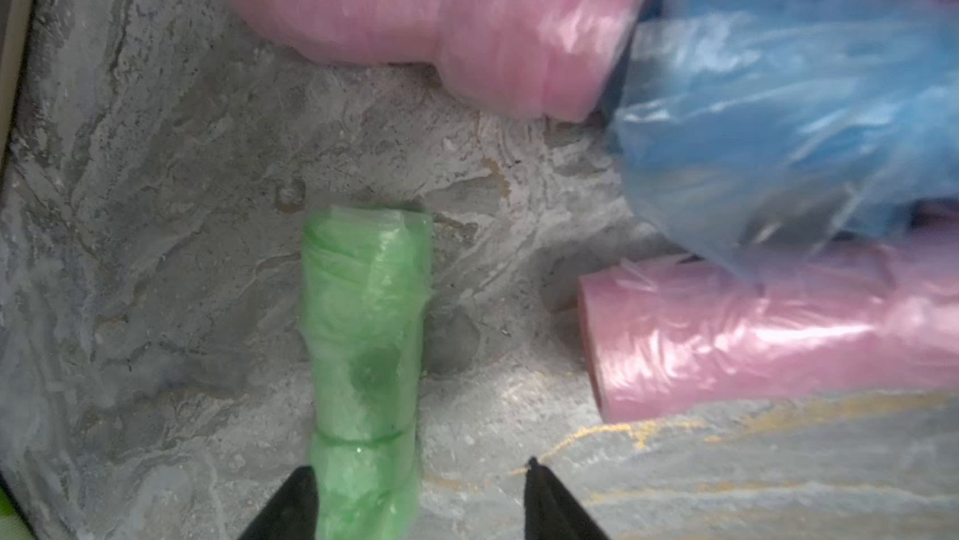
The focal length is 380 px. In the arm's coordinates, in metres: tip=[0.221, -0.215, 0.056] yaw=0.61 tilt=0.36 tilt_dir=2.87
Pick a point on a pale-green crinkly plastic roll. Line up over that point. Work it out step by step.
Pale-green crinkly plastic roll: pixel (366, 375)
Going straight down, the gripper lands at: (454, 389)
Error right in the picture: about -0.022 m
Error up in the picture: about 0.017 m
Picture right, in the arm's axes = (cos(yaw), sin(yaw)) = (cos(0.61), sin(0.61)) = (0.820, 0.573)
Picture up, in the arm's axes = (-sin(yaw), cos(yaw)) = (-0.573, 0.820)
Move = error right * picture right + error up * picture up = -0.022 * (0.820, 0.573) + 0.017 * (-0.573, 0.820) = (-0.028, 0.001) m
Target = tip + move = (0.221, -0.215) + (-0.028, 0.001) = (0.193, -0.214) m
Distance to move = sqrt((-0.028)^2 + 0.001^2) = 0.028 m
Lined up before the move (within 0.02 m)? 0.028 >= 0.02, so no
